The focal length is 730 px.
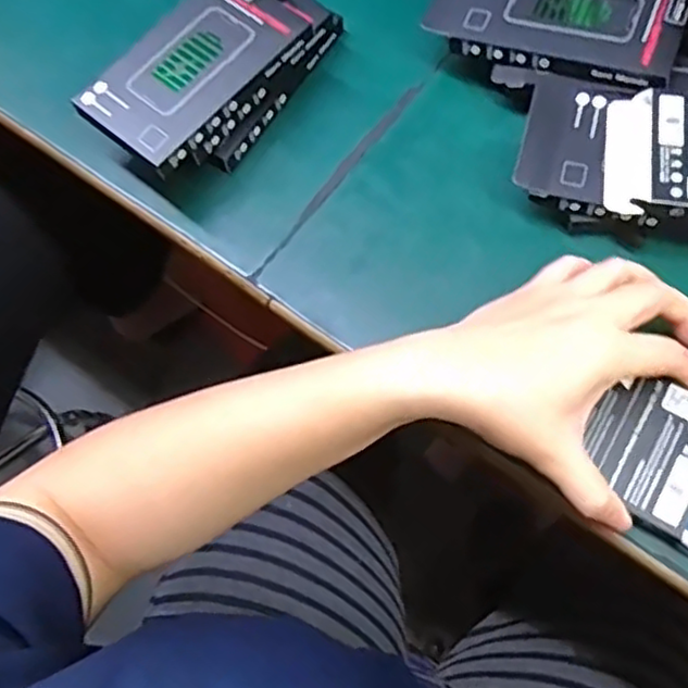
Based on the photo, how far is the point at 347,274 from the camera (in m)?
0.435

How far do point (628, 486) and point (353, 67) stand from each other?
0.325 m

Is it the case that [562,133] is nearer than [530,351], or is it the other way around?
[530,351]

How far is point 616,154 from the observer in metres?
0.405

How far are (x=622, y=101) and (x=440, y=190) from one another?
0.117 metres

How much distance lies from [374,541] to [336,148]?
0.347 m

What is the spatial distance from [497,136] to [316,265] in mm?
142

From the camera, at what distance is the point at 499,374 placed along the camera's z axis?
13.25 inches

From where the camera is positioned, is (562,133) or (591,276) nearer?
(591,276)

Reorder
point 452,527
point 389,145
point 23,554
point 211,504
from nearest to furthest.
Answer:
point 23,554 < point 211,504 < point 389,145 < point 452,527

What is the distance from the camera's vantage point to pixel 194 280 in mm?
1036

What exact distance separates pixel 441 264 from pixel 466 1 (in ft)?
0.553

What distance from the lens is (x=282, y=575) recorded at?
57.0 cm

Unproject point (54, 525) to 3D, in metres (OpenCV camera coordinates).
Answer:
(-0.135, 0.086, 0.353)

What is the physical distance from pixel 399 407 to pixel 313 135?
217 mm

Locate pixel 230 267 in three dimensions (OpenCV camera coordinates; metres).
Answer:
(-0.067, -0.046, 0.450)

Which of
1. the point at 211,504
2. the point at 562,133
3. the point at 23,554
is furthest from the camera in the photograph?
the point at 562,133

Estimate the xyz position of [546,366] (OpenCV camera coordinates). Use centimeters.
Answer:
(9.5, 1.1, 33.5)

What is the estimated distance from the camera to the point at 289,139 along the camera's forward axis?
1.568 feet

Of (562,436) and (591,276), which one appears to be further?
(591,276)

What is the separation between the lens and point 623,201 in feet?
1.288

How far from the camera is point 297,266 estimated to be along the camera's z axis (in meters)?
0.442

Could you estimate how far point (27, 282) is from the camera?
0.678 metres
